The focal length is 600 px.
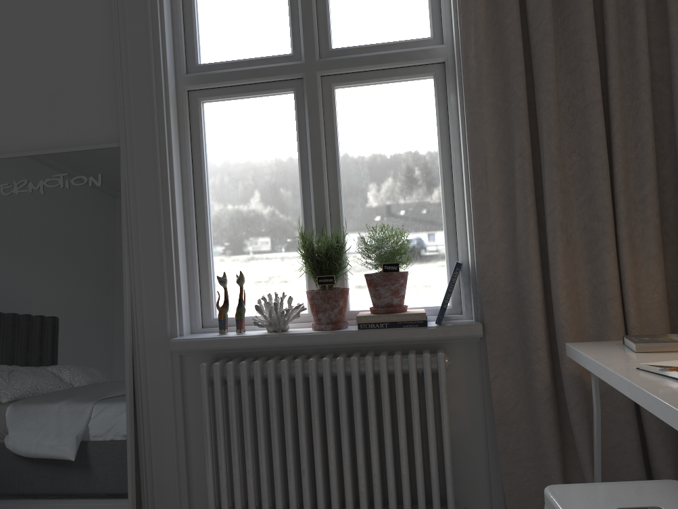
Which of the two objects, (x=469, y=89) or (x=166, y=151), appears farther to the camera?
(x=166, y=151)

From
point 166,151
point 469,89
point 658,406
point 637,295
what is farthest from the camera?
point 166,151

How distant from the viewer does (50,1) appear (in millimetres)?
2282

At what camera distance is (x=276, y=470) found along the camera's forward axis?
6.60 feet

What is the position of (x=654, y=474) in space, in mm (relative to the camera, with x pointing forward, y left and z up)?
(1815, -952, -664)

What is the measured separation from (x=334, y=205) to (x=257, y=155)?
14.1 inches

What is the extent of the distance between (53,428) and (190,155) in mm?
1117

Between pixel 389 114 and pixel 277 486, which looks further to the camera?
pixel 389 114

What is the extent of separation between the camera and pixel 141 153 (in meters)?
2.20

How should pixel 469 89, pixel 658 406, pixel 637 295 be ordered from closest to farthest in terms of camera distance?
pixel 658 406 → pixel 637 295 → pixel 469 89

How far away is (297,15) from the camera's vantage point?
224 centimetres

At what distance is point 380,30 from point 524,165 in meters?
0.78

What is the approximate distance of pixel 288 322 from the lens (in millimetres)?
2108

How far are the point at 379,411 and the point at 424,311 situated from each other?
0.39 m

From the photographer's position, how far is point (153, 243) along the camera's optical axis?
2.19 m

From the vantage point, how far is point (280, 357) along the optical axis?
2.12m

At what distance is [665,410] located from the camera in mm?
1021

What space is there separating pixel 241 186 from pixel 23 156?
83cm

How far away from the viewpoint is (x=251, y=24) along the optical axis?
2294 millimetres

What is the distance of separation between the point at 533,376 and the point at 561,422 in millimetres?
176

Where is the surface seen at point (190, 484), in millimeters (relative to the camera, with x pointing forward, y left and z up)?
(2189, 541, -839)

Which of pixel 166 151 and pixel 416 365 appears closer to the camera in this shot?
pixel 416 365

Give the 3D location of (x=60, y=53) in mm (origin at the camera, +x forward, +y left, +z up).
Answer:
(2275, 1059, 763)
